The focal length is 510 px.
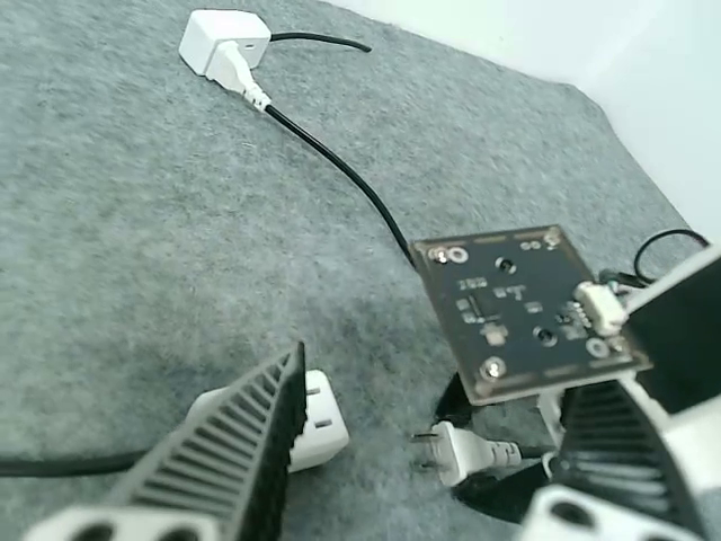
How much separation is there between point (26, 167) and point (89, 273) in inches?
2.16

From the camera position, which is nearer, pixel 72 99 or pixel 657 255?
pixel 72 99

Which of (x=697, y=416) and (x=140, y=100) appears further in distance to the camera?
(x=140, y=100)

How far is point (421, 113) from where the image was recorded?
0.42 m

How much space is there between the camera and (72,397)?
16.0 cm

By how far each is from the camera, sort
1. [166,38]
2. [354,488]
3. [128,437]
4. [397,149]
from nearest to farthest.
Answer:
[128,437]
[354,488]
[166,38]
[397,149]

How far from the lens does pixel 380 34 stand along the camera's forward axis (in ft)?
1.54

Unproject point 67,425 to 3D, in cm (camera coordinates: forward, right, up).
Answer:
(15.5, -8.9, -4.7)

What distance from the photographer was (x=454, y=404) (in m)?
0.22

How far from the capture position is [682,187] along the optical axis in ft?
2.03

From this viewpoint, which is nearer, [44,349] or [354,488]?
[44,349]

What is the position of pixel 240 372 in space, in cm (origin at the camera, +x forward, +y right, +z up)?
(19.4, -4.5, -3.9)

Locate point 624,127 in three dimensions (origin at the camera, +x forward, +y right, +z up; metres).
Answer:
(0.673, 0.351, 0.189)

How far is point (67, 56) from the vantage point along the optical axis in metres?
0.25

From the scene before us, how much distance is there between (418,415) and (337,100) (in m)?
0.23

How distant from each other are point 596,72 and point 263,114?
22.60 inches

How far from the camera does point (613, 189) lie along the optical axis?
1.778 ft

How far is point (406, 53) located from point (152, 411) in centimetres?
41.0

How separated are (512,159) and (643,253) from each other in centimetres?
15.6

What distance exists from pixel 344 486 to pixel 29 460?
102 millimetres

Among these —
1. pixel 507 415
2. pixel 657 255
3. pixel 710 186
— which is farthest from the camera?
pixel 710 186

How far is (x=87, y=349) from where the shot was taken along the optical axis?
0.17m

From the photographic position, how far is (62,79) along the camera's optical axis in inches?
9.42
